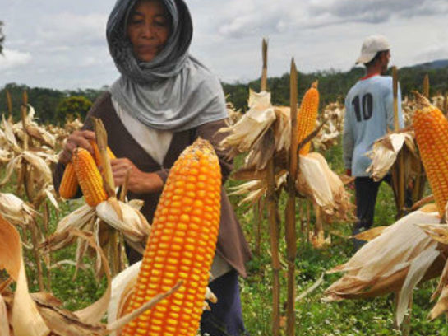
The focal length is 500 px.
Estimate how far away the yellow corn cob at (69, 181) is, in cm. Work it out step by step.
Endpoints: (72, 162), (61, 198)
Actual size ≈ 20.9 cm
Apparent size = sqrt((72 - 61)^2 + (198 - 162)^2) = 38 px
Distance from the camera = focal length * actual size / apparent size = 500 * 20.9 / 38 = 275.0 cm
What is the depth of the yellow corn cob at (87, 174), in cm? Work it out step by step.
Endpoints: (77, 149), (99, 204)
Actual size ≈ 28.8 cm
Apparent size = sqrt((99 - 77)^2 + (204 - 149)^2) = 59 px
Distance from the camera = focal length * actual size / apparent size = 500 * 28.8 / 59 = 244.1 cm
